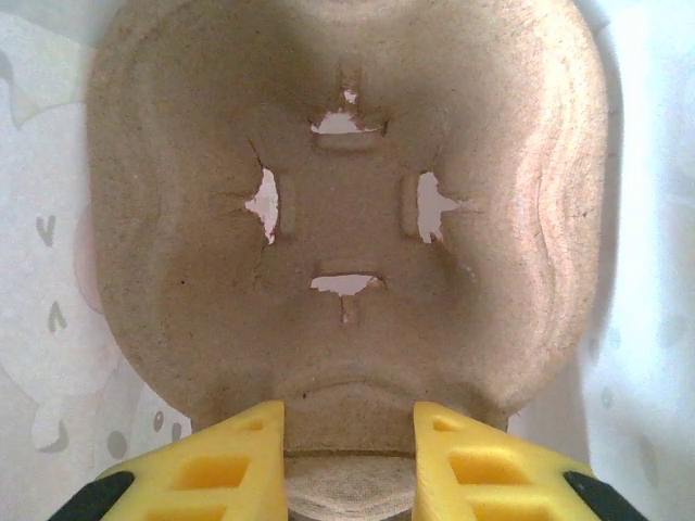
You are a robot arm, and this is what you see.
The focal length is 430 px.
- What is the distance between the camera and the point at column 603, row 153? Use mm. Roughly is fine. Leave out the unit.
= 84
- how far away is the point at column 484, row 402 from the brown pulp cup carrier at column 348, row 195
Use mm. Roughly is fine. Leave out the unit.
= 61
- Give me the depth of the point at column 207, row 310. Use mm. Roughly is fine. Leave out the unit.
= 100
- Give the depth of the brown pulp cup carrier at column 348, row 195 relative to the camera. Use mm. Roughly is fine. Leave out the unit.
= 114
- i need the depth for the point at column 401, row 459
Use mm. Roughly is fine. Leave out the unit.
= 90
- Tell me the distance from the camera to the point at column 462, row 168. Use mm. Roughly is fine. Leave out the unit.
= 102
